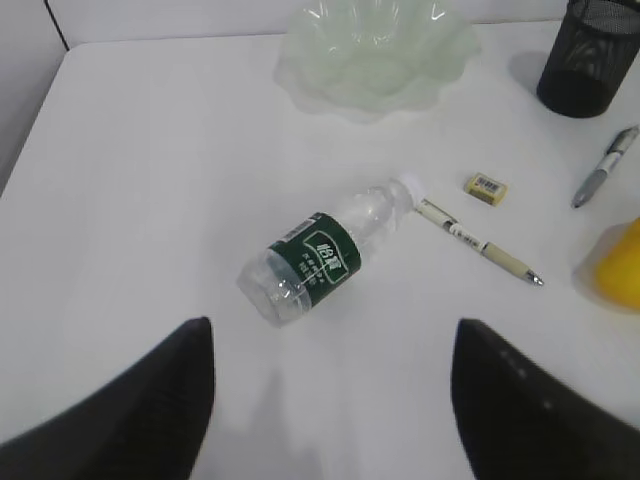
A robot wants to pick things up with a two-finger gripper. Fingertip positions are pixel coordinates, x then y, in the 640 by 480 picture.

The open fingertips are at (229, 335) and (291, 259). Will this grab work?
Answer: No

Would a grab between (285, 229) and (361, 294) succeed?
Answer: Yes

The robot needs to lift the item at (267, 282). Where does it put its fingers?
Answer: [[282, 232], [330, 318]]

